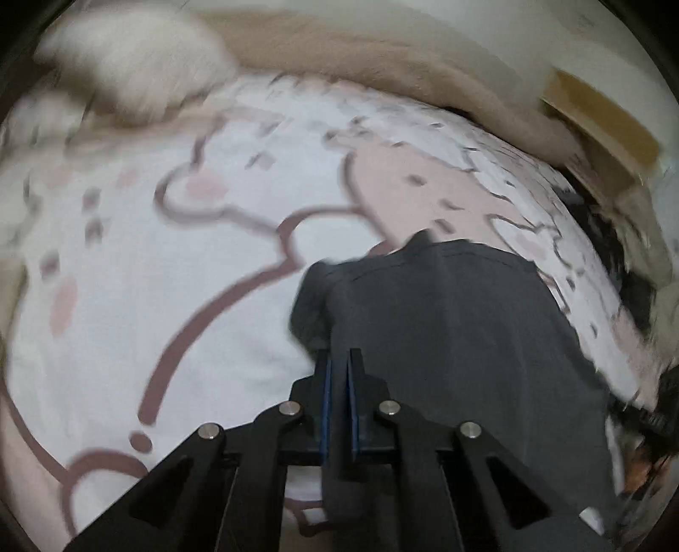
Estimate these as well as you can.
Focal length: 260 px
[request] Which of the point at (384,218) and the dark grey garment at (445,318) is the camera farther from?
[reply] the point at (384,218)
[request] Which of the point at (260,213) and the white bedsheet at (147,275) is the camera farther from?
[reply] the point at (260,213)
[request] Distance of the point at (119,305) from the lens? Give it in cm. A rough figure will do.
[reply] around 12 cm
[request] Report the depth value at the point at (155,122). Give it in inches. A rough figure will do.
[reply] around 10 in
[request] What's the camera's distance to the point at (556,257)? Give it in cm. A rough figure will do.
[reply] around 32 cm
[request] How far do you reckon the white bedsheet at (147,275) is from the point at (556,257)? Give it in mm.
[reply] around 527 mm
